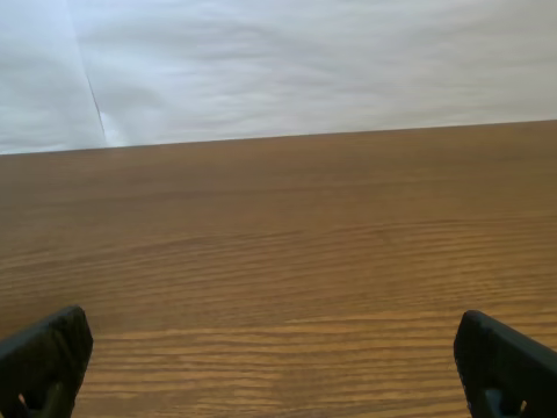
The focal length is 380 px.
Prompt: Is the surface at column 366, row 215 less than 40 inches out from the lens?
(A) No (B) Yes
Response: (B) Yes

Prompt: So how far is the surface at column 366, row 215 from the surface at column 247, row 89?
(A) 21.1 inches (B) 6.1 inches (C) 11.4 inches (D) 3.3 inches
Response: (C) 11.4 inches

Prompt: How far back from the lens is the surface at column 118, row 152?
(A) 35.4 inches (B) 23.8 inches (C) 16.0 inches
Response: (B) 23.8 inches

Prompt: What's the camera depth reading for the surface at column 118, row 81?
(A) 33.8 inches (B) 22.4 inches
Response: (B) 22.4 inches

Prompt: what is distance of the surface at column 486, row 366 to the camera
(A) 1.6 inches (B) 3.3 inches
Response: (B) 3.3 inches

